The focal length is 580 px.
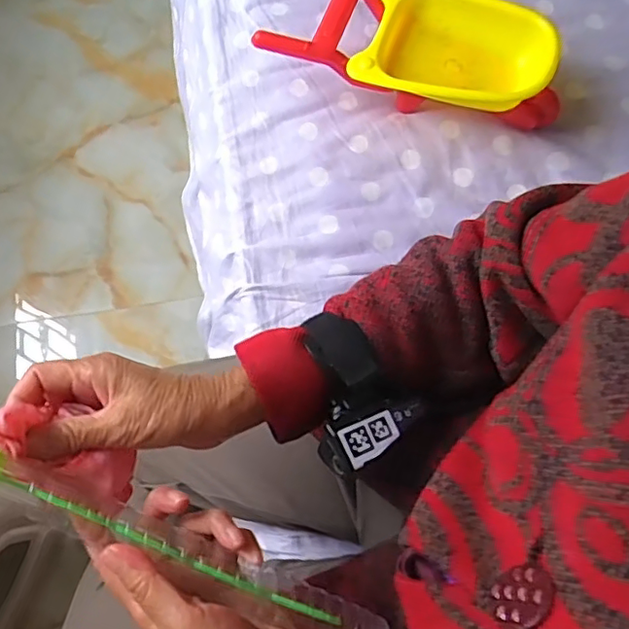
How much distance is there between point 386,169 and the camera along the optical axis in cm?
60.3

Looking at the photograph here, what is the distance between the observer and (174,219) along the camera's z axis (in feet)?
3.68

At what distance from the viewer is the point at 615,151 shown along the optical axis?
61.9cm

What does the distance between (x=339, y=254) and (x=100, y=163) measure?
767 mm

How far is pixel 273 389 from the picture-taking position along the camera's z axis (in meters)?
0.34

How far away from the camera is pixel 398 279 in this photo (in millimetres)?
366

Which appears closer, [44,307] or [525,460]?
[525,460]

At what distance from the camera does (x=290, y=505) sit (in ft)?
1.48

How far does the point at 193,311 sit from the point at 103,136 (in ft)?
1.40

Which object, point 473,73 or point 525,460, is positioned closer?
point 525,460

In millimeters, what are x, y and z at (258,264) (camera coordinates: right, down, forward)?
(-58, -51, 580)

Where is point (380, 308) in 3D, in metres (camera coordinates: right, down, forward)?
(0.039, -0.004, 0.358)

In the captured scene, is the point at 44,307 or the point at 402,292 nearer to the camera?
the point at 402,292

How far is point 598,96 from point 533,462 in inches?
20.26

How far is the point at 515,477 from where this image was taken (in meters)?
0.28

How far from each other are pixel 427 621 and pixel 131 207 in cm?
101.7

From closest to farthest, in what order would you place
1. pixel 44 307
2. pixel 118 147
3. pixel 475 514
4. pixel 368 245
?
pixel 475 514, pixel 368 245, pixel 44 307, pixel 118 147

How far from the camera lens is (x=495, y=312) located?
348 mm

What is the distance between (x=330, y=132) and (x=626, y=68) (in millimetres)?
327

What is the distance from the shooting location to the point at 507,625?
23.8cm

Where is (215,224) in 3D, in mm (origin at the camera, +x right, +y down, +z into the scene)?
(-111, -101, 630)

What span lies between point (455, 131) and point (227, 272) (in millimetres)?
282

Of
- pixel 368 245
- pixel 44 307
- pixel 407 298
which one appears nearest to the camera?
pixel 407 298
